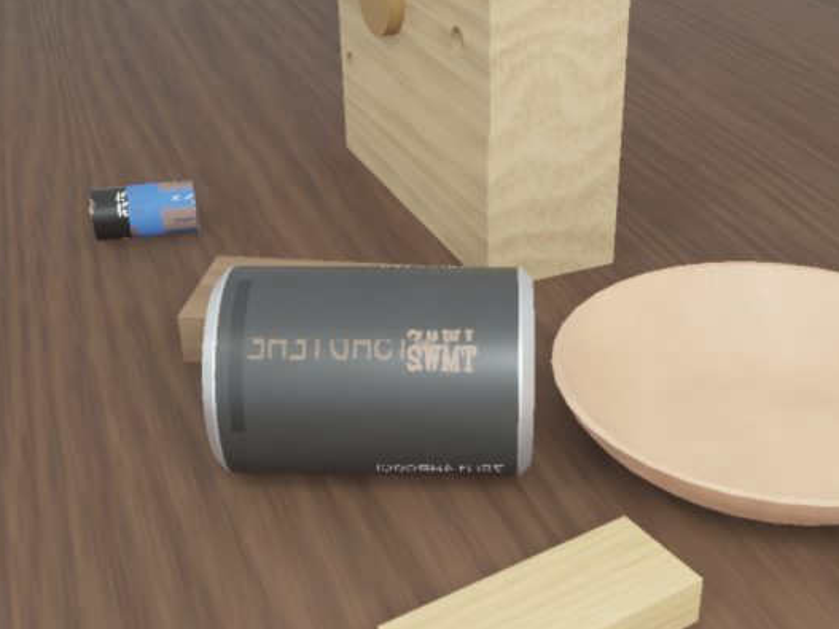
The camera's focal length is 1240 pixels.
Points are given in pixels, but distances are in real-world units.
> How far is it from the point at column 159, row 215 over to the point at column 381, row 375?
24.9 cm
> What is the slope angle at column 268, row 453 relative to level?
71 deg
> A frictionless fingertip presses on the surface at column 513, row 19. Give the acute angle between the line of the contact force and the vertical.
90 deg
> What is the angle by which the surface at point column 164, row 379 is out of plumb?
90 deg
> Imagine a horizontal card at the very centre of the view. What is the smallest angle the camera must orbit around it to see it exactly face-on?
61 deg
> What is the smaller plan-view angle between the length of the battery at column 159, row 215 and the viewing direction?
81 deg
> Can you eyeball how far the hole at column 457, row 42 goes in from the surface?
0.5 cm
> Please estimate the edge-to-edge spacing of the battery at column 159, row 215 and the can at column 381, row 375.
15.6 cm
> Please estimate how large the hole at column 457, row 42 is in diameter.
1.4 cm
